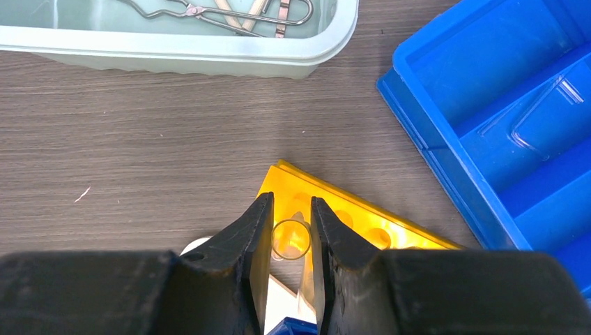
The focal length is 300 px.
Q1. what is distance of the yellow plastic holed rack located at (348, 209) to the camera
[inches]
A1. 9.1

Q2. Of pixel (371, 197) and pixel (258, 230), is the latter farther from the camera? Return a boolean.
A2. false

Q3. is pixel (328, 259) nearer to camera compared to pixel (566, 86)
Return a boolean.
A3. true

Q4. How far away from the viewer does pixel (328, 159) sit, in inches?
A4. 12.7

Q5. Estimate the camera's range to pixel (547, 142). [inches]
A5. 12.0

